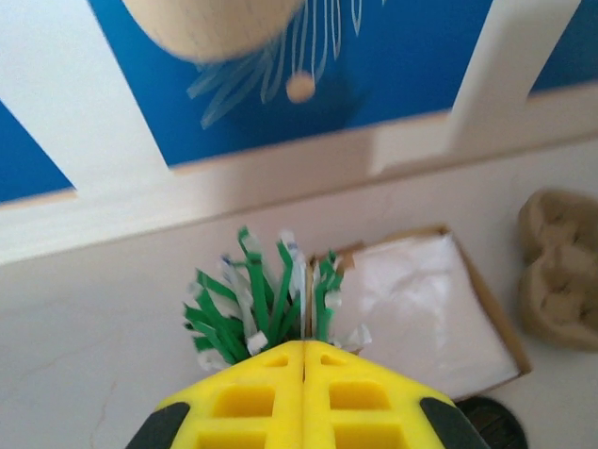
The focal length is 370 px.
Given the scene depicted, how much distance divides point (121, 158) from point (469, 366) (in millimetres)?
499

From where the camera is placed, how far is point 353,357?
0.265 ft

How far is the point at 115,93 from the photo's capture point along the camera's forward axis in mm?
396

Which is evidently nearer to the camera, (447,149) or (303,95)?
(303,95)

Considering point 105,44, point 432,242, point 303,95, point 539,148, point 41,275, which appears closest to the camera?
point 105,44

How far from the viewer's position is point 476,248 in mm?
557

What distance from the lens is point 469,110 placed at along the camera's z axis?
1.816 feet

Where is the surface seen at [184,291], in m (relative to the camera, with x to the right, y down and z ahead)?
(-0.167, 0.098, 0.538)

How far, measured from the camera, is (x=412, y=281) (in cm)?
50.0

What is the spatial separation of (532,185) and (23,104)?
2.375 feet

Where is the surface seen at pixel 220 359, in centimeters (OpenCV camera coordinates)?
(-6.2, 10.7, 29.3)

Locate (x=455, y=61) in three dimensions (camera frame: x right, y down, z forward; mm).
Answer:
(201, -209, 472)

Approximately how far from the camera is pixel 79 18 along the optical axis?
330 mm

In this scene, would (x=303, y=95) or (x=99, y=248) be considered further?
(x=99, y=248)

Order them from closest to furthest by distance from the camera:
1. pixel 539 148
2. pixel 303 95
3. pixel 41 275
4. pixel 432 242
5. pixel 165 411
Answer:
pixel 165 411 < pixel 303 95 < pixel 432 242 < pixel 41 275 < pixel 539 148

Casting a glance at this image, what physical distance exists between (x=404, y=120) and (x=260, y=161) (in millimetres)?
218

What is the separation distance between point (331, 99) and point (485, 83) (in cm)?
22.8

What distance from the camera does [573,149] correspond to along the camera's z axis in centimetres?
66.2

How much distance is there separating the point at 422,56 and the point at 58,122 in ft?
1.416

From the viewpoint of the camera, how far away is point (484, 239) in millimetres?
566

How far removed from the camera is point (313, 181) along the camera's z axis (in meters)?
0.597

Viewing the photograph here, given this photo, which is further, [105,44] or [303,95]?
[303,95]

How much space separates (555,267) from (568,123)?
1.060 feet
